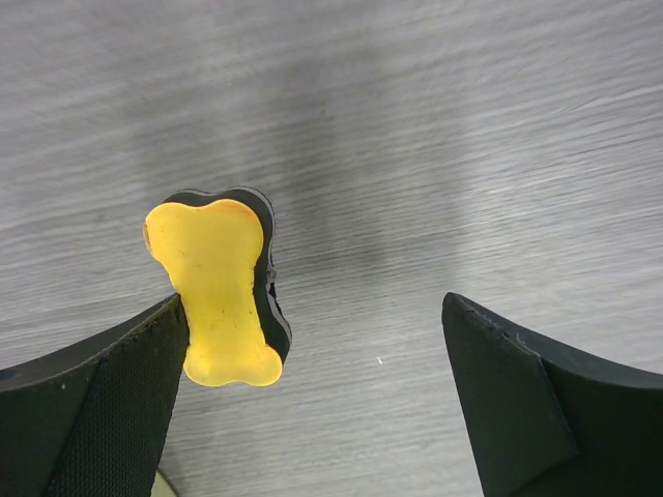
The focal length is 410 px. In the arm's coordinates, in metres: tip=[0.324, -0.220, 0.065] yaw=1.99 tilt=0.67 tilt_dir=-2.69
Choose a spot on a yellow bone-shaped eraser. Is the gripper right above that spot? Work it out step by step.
Yellow bone-shaped eraser: at (219, 291)
Going straight down, the gripper lands at: (326, 267)
Error right in the picture: about -0.033 m
Error up in the picture: about 0.008 m, ignoring height (the point only appears below the landing spot because of the viewpoint)
Picture right, in the arm's axes = (cos(yaw), sin(yaw)) = (cos(1.99), sin(1.99)) = (-0.407, 0.913)
Picture up, in the arm's axes = (-sin(yaw), cos(yaw)) = (-0.913, -0.407)
Move = error right * picture right + error up * picture up = -0.033 * (-0.407, 0.913) + 0.008 * (-0.913, -0.407) = (0.006, -0.033) m
New position = tip + move = (0.324, -0.220) + (0.006, -0.033) = (0.330, -0.253) m
Length of the move = sqrt(0.006^2 + (-0.033)^2) = 0.034 m
Lined up (within 0.02 m)? 0.034 >= 0.02, so no
